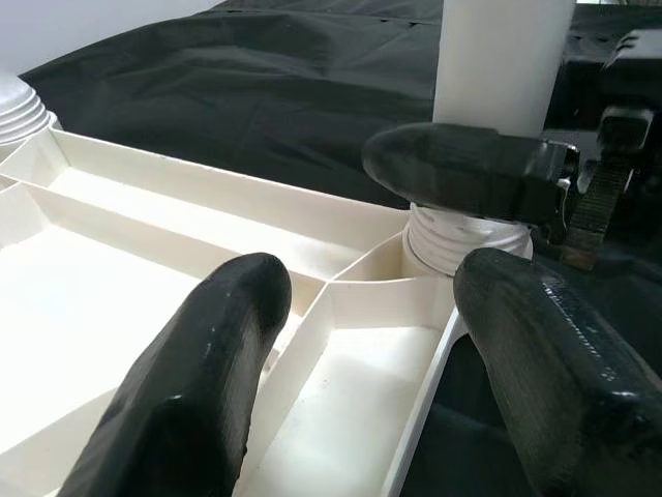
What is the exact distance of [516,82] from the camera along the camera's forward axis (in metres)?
0.13

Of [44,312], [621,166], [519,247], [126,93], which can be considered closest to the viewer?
[621,166]

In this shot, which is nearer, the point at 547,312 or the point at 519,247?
the point at 547,312

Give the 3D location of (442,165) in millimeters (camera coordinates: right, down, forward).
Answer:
(35, -27, 132)

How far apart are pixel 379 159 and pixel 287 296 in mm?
73

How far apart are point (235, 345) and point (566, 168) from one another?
4.40 inches

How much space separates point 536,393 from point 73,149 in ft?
1.21

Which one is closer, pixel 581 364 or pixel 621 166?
pixel 581 364

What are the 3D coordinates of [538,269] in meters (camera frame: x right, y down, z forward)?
(0.037, 0.004, 0.076)

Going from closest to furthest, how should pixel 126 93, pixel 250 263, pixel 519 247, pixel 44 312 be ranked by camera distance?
pixel 250 263
pixel 519 247
pixel 44 312
pixel 126 93

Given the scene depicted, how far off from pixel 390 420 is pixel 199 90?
380 mm

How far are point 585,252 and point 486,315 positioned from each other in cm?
7.2

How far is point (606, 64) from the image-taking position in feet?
0.42

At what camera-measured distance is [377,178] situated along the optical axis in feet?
0.53

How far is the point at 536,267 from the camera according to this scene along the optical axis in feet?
0.25

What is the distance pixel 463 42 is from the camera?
0.13 meters

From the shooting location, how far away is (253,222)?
0.27m

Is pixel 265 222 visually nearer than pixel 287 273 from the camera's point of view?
No

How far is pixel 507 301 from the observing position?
0.07 meters

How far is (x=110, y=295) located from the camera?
238 millimetres

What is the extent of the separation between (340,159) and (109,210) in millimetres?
158

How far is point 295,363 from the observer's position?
0.18m

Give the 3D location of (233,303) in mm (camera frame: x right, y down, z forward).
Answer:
(-17, 9, 72)
